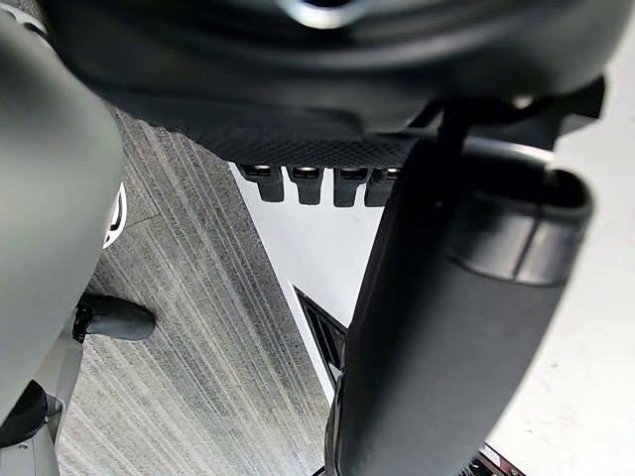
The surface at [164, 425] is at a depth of 62.7 cm.
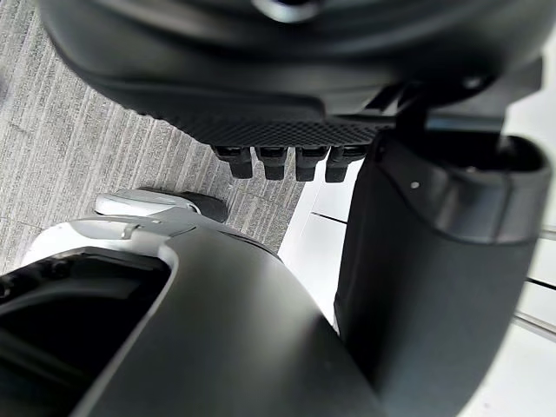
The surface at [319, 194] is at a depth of 55.8 cm.
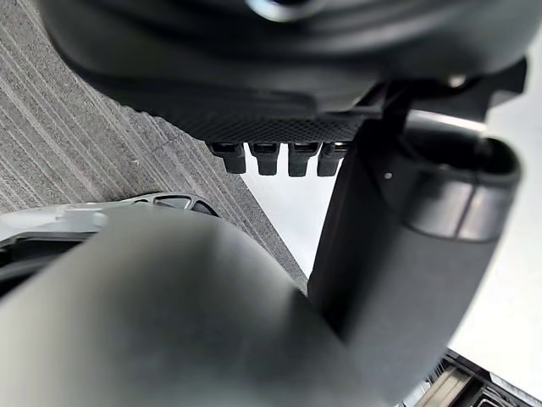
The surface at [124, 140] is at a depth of 51.0 cm.
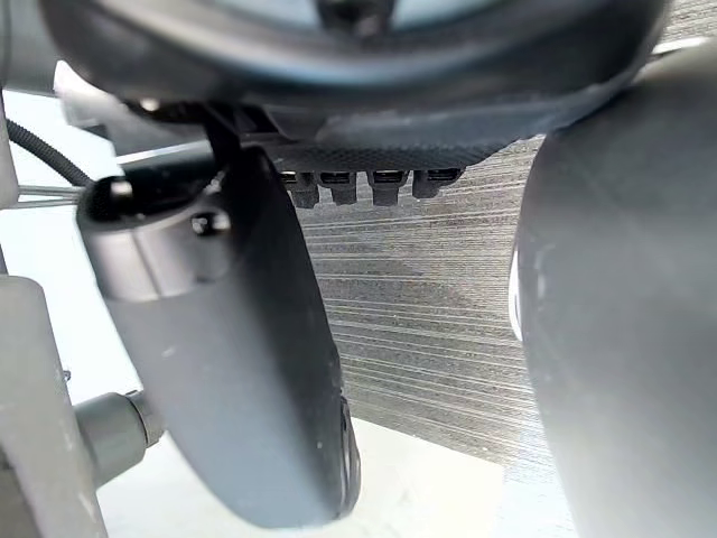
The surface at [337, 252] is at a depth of 73.5 cm.
